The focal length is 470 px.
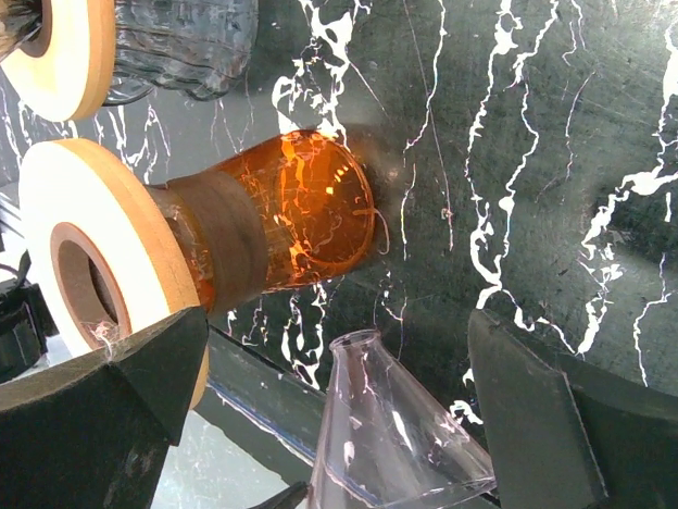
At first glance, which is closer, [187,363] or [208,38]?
[187,363]

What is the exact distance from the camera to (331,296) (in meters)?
0.310

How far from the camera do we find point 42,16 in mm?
214

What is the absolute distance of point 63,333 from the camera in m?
0.227

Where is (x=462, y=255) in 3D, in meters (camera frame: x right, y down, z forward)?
(0.063, 0.000, 0.239)

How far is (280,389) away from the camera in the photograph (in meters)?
0.389

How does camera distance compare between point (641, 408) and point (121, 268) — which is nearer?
point (641, 408)

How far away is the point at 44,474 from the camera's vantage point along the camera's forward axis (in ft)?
0.239

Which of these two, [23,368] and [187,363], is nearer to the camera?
[187,363]

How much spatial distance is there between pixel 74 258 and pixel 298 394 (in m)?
0.222

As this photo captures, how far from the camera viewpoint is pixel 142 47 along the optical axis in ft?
0.780

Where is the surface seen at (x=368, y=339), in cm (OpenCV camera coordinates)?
(1.9, 5.3, 29.2)

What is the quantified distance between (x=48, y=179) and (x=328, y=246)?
0.406 feet

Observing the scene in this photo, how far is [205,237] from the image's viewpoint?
0.630 ft

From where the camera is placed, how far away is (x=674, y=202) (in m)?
0.173

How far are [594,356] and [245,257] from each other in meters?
0.164

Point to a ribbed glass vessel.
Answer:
[190,39]

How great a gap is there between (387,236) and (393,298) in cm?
3.8
